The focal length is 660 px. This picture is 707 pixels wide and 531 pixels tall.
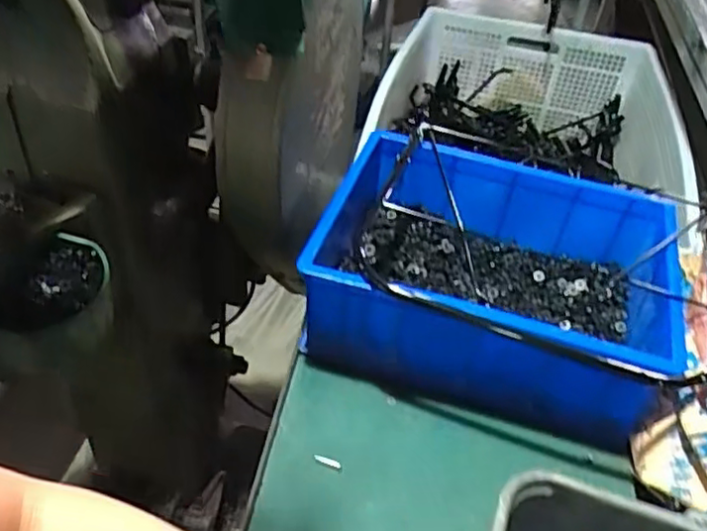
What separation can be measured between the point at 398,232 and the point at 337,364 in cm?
21.3

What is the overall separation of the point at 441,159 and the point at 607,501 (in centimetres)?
48.9

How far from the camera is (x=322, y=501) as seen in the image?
0.650 meters

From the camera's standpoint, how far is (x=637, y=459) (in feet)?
2.218

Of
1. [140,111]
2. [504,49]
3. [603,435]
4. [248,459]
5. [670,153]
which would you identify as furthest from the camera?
[504,49]

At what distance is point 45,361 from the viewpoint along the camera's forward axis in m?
0.664

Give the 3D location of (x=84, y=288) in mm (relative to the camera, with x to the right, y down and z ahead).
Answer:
(-276, 24, 683)

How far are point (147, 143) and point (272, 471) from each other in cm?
46.4

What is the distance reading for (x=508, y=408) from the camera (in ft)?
2.421

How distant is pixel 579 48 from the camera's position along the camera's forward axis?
1793 millimetres

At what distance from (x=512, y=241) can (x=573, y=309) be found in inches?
4.90

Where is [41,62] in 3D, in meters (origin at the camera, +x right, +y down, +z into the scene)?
(-0.294, -0.190, 0.635)

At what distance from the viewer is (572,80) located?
1.824m

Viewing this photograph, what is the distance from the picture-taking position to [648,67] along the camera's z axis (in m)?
1.704

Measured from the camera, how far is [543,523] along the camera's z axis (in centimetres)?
58.1

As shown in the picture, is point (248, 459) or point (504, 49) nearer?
point (248, 459)

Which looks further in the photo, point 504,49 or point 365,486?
point 504,49

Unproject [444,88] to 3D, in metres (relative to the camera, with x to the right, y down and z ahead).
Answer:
(0.264, -0.515, 1.960)

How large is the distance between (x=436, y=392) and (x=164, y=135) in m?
0.475

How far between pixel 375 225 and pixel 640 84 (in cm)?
117.6

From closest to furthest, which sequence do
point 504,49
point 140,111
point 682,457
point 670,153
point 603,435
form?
point 682,457 < point 603,435 < point 140,111 < point 670,153 < point 504,49

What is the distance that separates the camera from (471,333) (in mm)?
678
